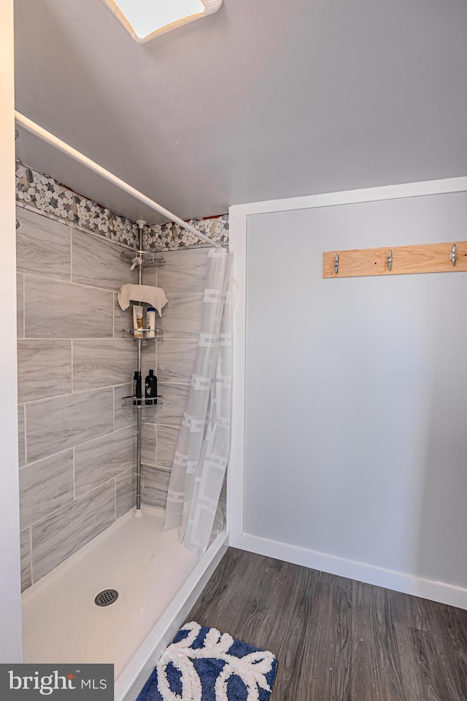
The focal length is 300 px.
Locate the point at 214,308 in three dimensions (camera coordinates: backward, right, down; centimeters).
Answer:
(-174, -11, -24)

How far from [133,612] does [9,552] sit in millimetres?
1078

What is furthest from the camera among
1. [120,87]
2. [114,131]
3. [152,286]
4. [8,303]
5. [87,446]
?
[152,286]

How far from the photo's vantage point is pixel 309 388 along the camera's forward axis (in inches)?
67.3

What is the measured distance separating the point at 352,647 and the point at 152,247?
7.91ft

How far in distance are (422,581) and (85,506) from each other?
6.07ft

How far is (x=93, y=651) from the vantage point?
47.8 inches

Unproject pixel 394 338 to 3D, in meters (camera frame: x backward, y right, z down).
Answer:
(-1.55, 0.82, -0.06)

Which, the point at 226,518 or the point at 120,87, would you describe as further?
the point at 226,518

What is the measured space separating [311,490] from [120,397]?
1.32m

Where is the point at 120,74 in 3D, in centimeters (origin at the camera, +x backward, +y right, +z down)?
(-90, -33, -81)

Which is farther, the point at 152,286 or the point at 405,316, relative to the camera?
the point at 152,286

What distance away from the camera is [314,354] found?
67.0 inches

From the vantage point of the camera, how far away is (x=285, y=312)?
5.76 ft

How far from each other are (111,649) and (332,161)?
224 centimetres

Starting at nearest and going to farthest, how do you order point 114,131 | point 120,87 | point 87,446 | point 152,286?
point 120,87 < point 114,131 < point 87,446 < point 152,286

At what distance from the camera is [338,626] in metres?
1.38

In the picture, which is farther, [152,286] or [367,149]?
[152,286]

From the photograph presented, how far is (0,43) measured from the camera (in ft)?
1.94

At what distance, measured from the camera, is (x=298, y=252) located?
1721 mm

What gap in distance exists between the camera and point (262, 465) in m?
1.83

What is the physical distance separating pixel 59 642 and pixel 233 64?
2172 mm

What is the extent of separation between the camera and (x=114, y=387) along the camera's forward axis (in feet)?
6.45
